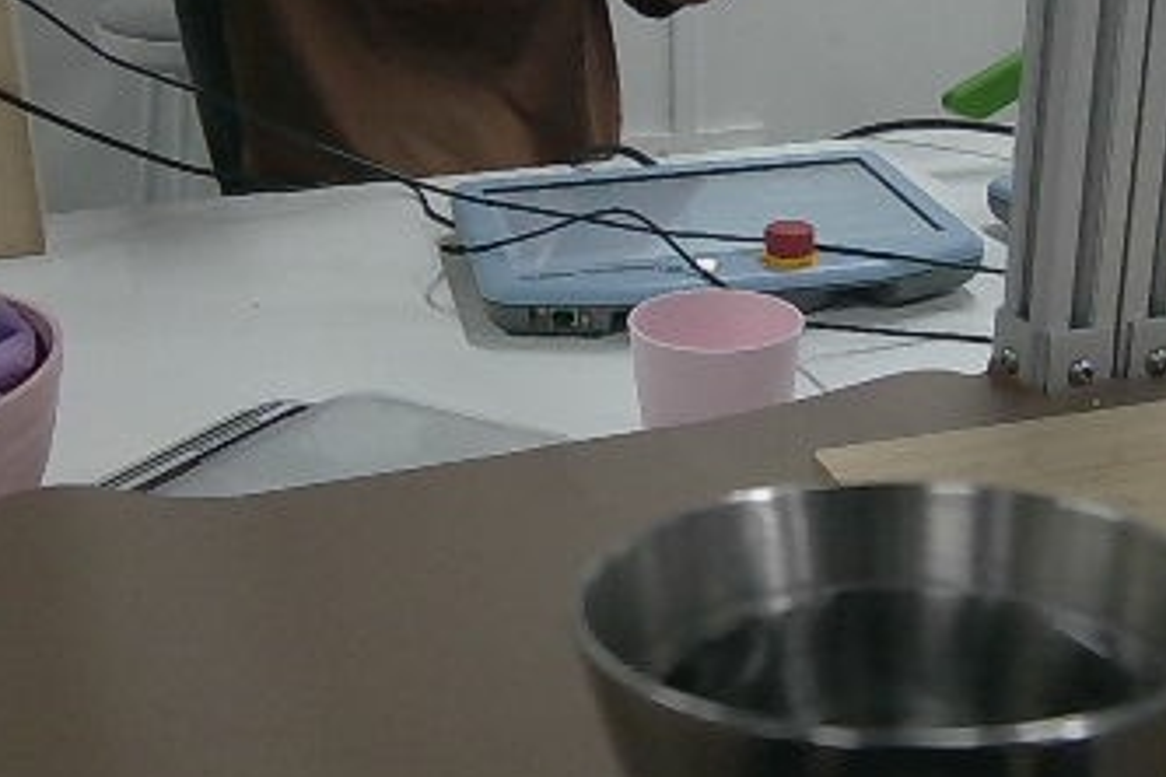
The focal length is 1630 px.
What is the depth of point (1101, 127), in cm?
54.2
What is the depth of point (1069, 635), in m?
0.129
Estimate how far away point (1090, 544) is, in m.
0.129
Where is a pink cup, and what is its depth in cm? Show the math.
Pixel: (712, 348)
Edges: (636, 364), (798, 337)
Apparent size = √((798 - 636)² + (364 - 337)²) = 164 px
Real size ≈ 6.9 cm
Depth = focal length × real size / apparent size = 1630 × 6.9 / 164 = 68.6 cm
